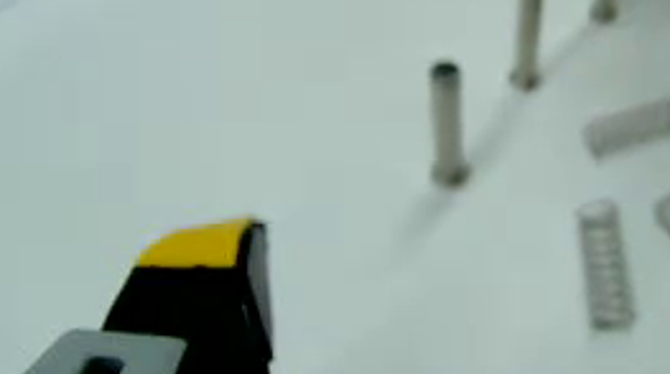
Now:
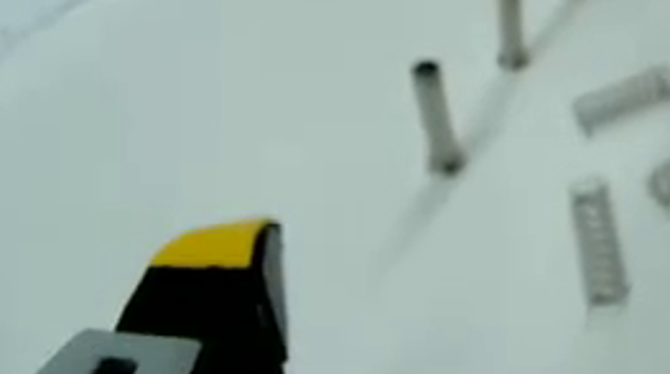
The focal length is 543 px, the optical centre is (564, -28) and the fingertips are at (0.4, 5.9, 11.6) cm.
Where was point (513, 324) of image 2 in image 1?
[512, 342]
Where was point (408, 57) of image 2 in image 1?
[427, 57]
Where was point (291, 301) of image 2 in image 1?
[276, 301]
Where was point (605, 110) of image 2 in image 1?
[616, 136]
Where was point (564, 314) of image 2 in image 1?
[566, 335]
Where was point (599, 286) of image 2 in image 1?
[604, 311]
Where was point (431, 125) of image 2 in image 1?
[441, 133]
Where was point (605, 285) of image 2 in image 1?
[611, 310]
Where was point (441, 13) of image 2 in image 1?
[456, 26]
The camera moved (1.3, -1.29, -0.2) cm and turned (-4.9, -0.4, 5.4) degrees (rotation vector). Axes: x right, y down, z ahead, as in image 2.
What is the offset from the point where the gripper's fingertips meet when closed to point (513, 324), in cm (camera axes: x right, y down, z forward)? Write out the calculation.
Match in image 1: (512, 342)
Lens distortion: too large to triangulate
Depth by eye: about 16.3 cm
Right of the camera: about -1.8 cm
Down from the camera: about 12.5 cm
From the fingertips = (right, down, depth) - fingertips = (-1.8, 12.5, 16.3) - (0.4, 5.9, 11.6) = (-2.2, 6.6, 4.7) cm
Is that point where the fingertips would close? no
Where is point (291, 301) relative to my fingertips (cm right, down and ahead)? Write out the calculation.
Match in image 1: (276, 301)
Lens distortion: large, but it mostly cancels out here
Without the rotation = (276, 301) rotated by (4.9, 0.4, -5.4) degrees = (323, 263)
Parallax in y = 263 - 301 = -38 px
Pixels from centre = 263 - (-28) = 291 px
Depth = (focal length * move down - pixels from centre * move ahead) / parallax = (543 * (-1.29) - 291 * (-0.2)) / (-38) = (-700.47 - (-58.2)) / (-38) = -642.27 / (-38) = 16.9 cm
Right of the camera: about -11.0 cm
Down from the camera: about 13.3 cm
From the fingertips = (right, down, depth) - fingertips = (-11.0, 13.3, 16.9) - (0.4, 5.9, 11.6) = (-11.4, 7.4, 5.3) cm
Is that point where the fingertips would close? no
